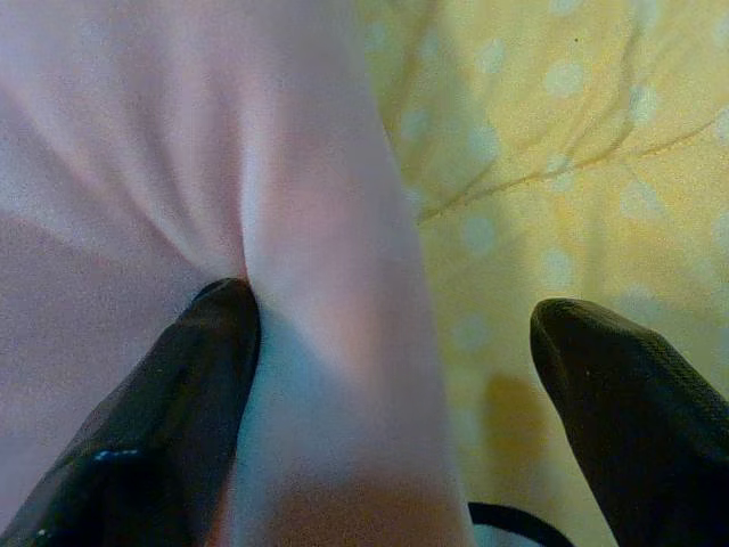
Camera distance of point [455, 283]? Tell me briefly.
In camera coordinates, point [455, 283] has a depth of 5.3 inches.
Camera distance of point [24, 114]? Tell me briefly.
In camera coordinates, point [24, 114] has a depth of 3.2 inches.
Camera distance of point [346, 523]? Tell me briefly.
In camera coordinates, point [346, 523] has a depth of 3.1 inches.
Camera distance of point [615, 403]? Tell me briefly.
In camera coordinates, point [615, 403] has a depth of 2.9 inches.
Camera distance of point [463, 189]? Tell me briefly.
In camera coordinates, point [463, 189] has a depth of 5.4 inches.
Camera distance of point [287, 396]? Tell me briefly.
In camera coordinates, point [287, 396] has a depth of 3.4 inches.
